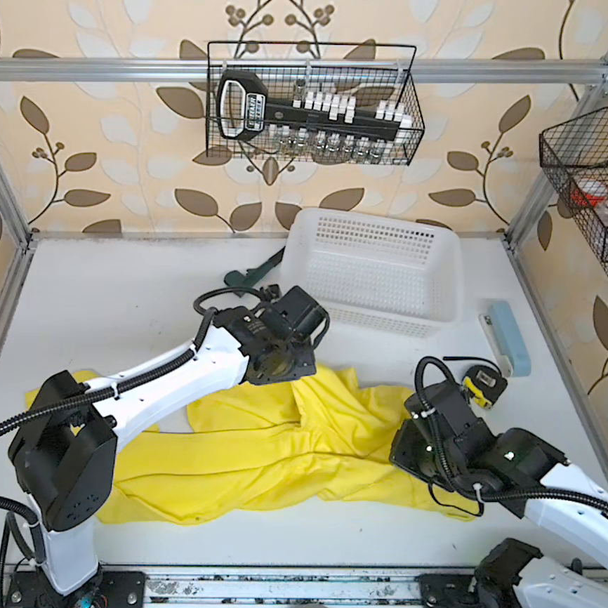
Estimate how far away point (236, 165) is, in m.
1.117
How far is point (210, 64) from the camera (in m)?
0.913
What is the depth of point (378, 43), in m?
0.913
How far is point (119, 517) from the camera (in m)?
0.813
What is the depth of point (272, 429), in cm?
89.7
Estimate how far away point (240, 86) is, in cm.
83.5
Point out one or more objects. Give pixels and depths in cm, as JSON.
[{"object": "red item in basket", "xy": [585, 194], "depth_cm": 82.6}, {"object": "black tool in basket", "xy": [245, 106], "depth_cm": 86.2}]
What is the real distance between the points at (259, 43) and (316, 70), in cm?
11.2
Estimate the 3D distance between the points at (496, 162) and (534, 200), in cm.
15.1
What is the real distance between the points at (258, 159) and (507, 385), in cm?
67.0
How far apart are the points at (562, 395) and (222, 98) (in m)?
0.830
